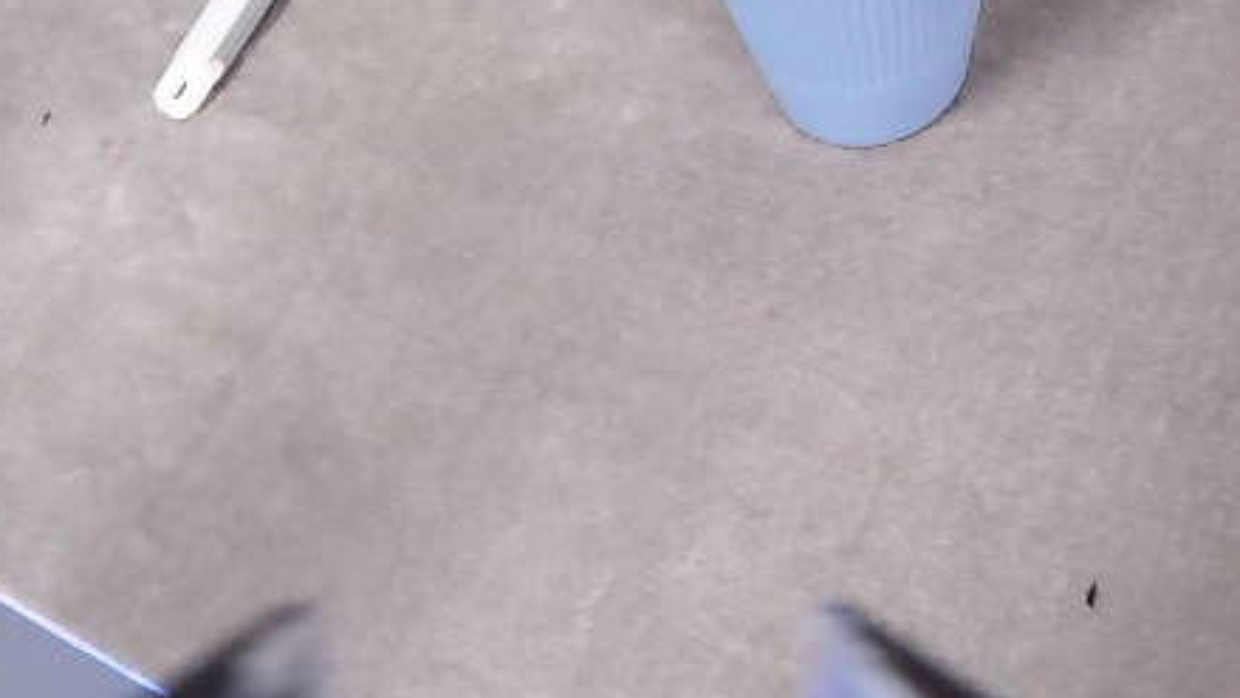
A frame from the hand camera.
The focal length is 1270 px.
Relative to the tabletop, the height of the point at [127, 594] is 0.0 inches.
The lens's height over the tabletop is 12.7 inches.
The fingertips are 7.7 inches off the tabletop.
